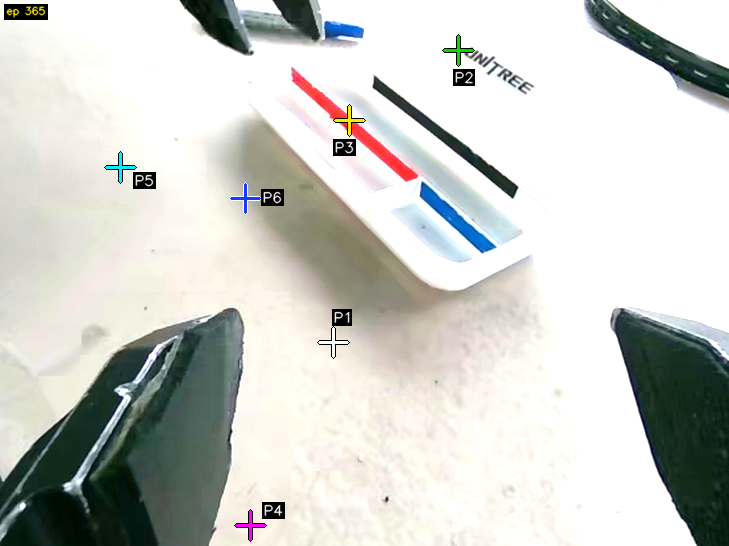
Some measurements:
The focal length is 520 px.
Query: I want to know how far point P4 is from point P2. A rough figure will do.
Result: 283mm
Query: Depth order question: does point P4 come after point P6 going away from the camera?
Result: No
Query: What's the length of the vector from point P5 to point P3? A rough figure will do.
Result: About 133mm, straight-line.
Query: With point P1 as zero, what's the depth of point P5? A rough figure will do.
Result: 58mm, approximately.
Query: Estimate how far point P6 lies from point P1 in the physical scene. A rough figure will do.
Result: Just about 102mm.
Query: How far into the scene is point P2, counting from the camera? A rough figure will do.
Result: Its depth is about 318mm.
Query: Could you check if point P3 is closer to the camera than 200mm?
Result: No
